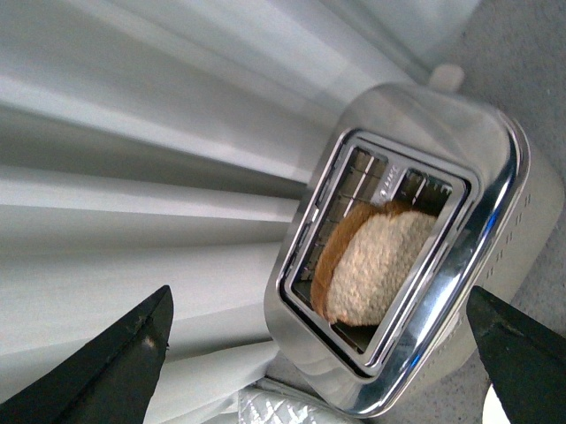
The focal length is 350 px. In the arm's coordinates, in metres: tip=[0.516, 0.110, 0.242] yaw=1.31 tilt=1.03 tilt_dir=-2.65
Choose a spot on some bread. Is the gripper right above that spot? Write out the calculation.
Bread: at (372, 249)
Spot straight below the gripper: (498, 285)
Offset right in the picture: about -0.071 m
Offset up in the picture: about 0.022 m
Picture right, in the arm's axes = (cos(yaw), sin(yaw)) = (cos(1.31), sin(1.31)) = (0.258, 0.966)
Picture up, in the arm's axes = (-sin(yaw), cos(yaw)) = (-0.966, 0.258)
Move = offset right * picture right + offset up * picture up = -0.071 * (0.258, 0.966) + 0.022 * (-0.966, 0.258) = (-0.040, -0.063) m
Target = tip + move = (0.516, 0.110) + (-0.040, -0.063) = (0.476, 0.047) m
Length of the move = sqrt((-0.040)^2 + (-0.063)^2) = 0.075 m
Lined up (within 0.02 m)? 0.075 >= 0.02, so no
